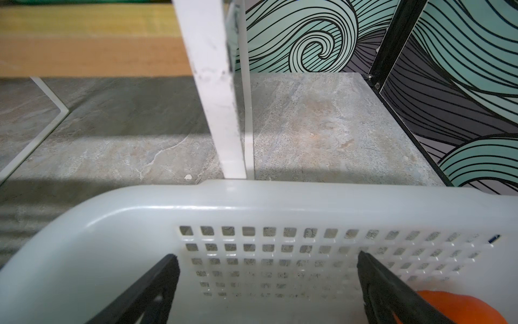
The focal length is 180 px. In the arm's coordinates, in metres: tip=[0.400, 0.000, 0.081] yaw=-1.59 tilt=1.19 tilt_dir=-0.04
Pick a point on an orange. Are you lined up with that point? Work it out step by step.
Orange: at (464, 309)
Going straight down, the gripper lands at: (262, 270)
Offset right in the image: about 0.099 m
Offset up in the image: about -0.019 m
Image right, in the arm's axes = (cos(yaw), sin(yaw)) = (cos(-1.59), sin(-1.59)) = (-0.019, -1.000)
Image up, in the arm's axes = (-sin(yaw), cos(yaw)) = (1.000, -0.019)
Move = offset right * image right + offset up * image up = 0.099 * (-0.019, -1.000) + (-0.019) * (1.000, -0.019) = (-0.021, -0.099) m
Target = tip + move = (0.400, 0.000) + (-0.021, -0.099) = (0.379, -0.099) m
Distance to move = sqrt((-0.021)^2 + (-0.099)^2) = 0.101 m
Lined up (within 0.02 m)? 0.101 >= 0.02, so no
